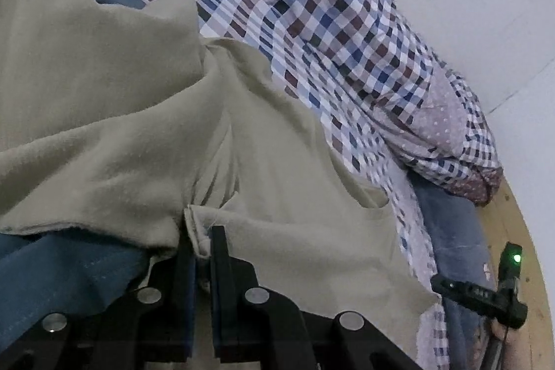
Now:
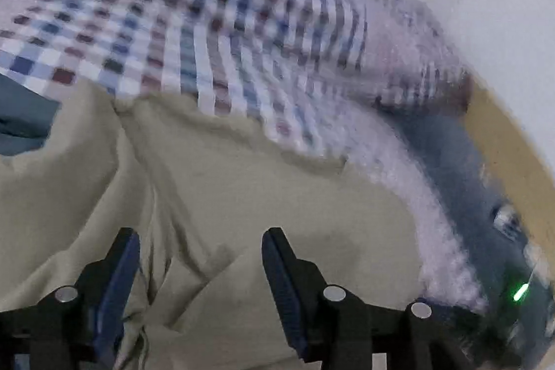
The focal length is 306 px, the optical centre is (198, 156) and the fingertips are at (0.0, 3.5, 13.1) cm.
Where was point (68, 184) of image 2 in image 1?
[151, 55]
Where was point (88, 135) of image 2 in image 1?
[188, 24]
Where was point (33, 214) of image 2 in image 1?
[97, 63]
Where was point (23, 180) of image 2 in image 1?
[104, 18]
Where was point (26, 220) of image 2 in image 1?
[84, 65]
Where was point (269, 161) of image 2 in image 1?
[323, 161]
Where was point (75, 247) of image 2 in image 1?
[137, 117]
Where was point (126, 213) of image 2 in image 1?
[204, 118]
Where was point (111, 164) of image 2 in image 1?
[198, 68]
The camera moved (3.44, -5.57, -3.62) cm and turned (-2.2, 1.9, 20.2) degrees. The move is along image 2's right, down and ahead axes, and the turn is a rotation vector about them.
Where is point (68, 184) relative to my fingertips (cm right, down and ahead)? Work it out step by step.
In image 1: (151, 55)
Lens distortion: small
With the camera's turn undone = (151, 55) rotated by (2.2, -1.9, -20.2) degrees = (105, 66)
Disparity in y = 66 - 184 = -118 px
Pixels from centre = 66 - 156 = -90 px
Depth = (focal length × move down - pixels from centre × move ahead) / disparity = (306 × (-5.57) - (-90) × (-3.62)) / (-118) = (-1704.42 - 325.8) / (-118) = -2030.22 / (-118) = 17.2 cm
Right of the camera ≈ -7.8 cm
Down from the camera ≈ 1.7 cm
Offset = (right, down, depth) - fingertips = (-7.8, 1.7, 17.2) - (0.0, 3.5, 13.1) = (-7.8, -1.8, 4.1) cm
Between the fingers? no
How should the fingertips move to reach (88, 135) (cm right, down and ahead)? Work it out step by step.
In image 1: (188, 24)
Lens distortion: small
With the camera's turn undone = (188, 24) rotated by (2.2, -1.9, -20.2) degrees = (130, 23)
Disparity in y = 23 - 135 = -112 px
Pixels from centre = 23 - 156 = -133 px
Depth = (focal length × move down - pixels from centre × move ahead) / disparity = (306 × (-5.57) - (-133) × (-3.62)) / (-112) = (-1704.42 - 481.46) / (-112) = -2185.88 / (-112) = 19.5 cm
Right of the camera ≈ -7.4 cm
Down from the camera ≈ -1.4 cm
Offset = (right, down, depth) - fingertips = (-7.4, -1.4, 19.5) - (0.0, 3.5, 13.1) = (-7.4, -4.9, 6.4) cm
Between the fingers? no
